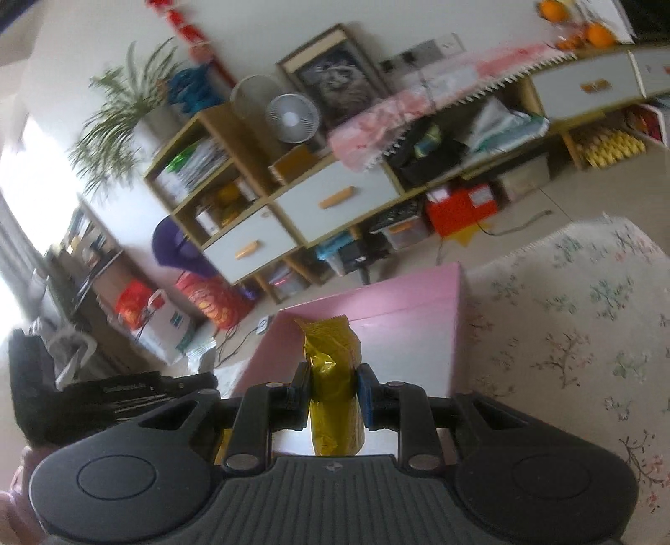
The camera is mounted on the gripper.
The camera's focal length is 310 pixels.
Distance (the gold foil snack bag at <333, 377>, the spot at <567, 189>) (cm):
105.2
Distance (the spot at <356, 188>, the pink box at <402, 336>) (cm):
72.2
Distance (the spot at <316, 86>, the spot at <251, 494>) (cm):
119.5
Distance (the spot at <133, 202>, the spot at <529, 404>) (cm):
178.2
